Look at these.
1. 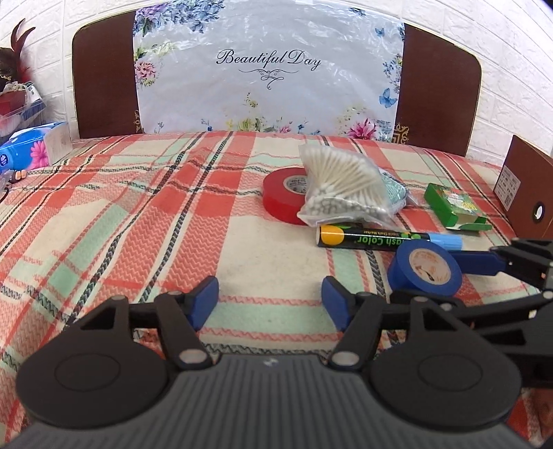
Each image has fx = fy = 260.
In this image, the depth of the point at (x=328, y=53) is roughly 13.7 inches.
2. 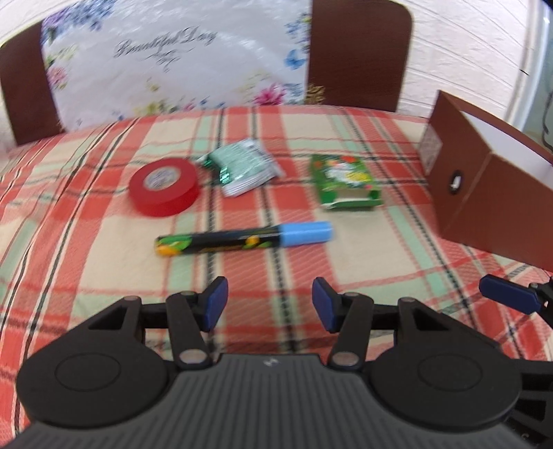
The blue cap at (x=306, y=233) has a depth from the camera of 7.7 inches.
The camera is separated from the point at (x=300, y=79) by 15.5 inches.
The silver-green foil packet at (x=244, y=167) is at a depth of 9.2 inches.
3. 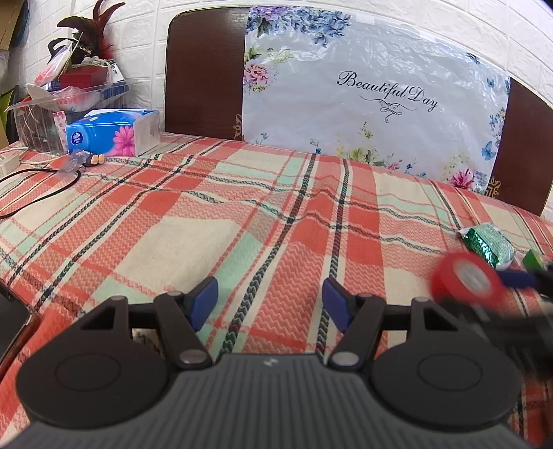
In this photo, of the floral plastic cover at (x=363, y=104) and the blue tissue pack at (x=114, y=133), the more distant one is the floral plastic cover.
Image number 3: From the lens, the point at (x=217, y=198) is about 9.3 inches away.
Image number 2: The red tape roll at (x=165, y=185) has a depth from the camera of 8.6 inches.
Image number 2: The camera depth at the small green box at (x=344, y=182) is 9.1 inches.
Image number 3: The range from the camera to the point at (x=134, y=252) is 6.6 inches.
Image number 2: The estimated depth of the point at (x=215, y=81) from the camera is 14.8 inches.
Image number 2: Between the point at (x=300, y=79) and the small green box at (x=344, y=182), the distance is 10.4 inches.
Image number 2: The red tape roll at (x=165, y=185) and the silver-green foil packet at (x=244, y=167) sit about 2.9 inches from each other.
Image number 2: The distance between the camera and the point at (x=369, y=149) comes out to 12.7 inches.
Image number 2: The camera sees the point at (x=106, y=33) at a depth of 10.5 inches.
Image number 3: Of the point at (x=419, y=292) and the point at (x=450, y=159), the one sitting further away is the point at (x=450, y=159).
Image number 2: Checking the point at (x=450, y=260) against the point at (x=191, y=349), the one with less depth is the point at (x=191, y=349).
